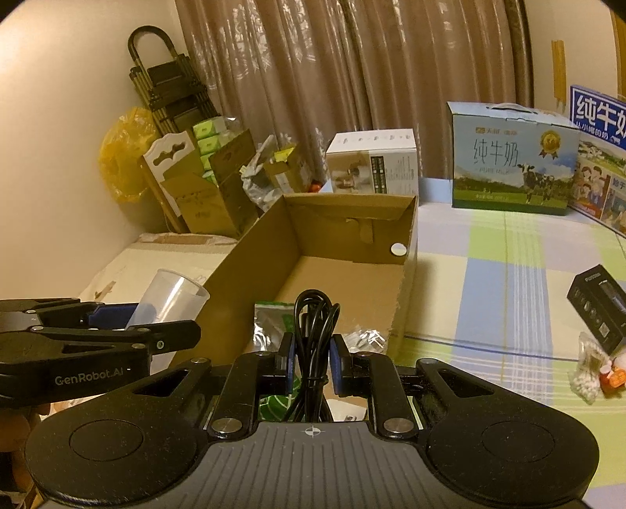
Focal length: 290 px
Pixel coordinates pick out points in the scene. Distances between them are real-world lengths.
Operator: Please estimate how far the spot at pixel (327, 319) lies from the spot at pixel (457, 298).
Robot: 323 mm
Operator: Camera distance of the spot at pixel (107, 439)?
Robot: 43 mm
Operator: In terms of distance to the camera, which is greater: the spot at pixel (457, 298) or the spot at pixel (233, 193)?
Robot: the spot at pixel (233, 193)
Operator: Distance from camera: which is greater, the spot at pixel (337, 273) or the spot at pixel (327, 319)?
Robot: the spot at pixel (337, 273)
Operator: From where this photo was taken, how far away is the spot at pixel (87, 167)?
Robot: 1085 mm
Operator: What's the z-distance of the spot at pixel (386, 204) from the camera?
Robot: 388 mm
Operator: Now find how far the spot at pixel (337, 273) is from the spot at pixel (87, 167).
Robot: 1435 mm
